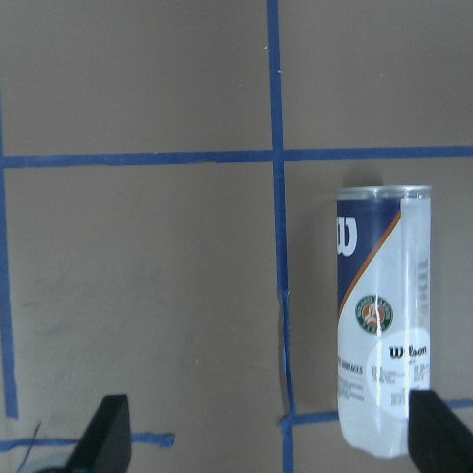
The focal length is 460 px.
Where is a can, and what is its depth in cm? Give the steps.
Pixel: (383, 222)
Opposite edges: (339, 321), (429, 321)
Size in the image = 429 − 339 = 90 px
Real size ≈ 6.9 cm
Distance = focal length × real size ÷ size in the image = 460 × 6.9 ÷ 90 = 35.3 cm
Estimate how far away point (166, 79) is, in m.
0.388
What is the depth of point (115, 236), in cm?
39.0
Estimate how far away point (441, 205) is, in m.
0.424
